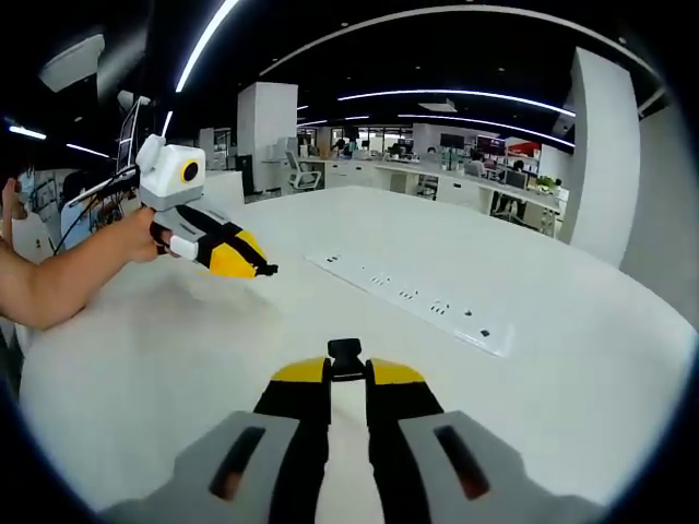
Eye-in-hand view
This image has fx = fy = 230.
Where along the depth axis is the surface at (285, 217), counting from the camera?

roughly 0.53 m

Quick one: depth of the surface at (471, 326)?

roughly 0.21 m

What depth would a depth sensor at the camera report for the surface at (496, 129)?

roughly 4.03 m

What's the z-distance of the surface at (422, 181) from the camera?

roughly 3.11 m

what is distance of the surface at (450, 138) to the camera

roughly 4.04 m

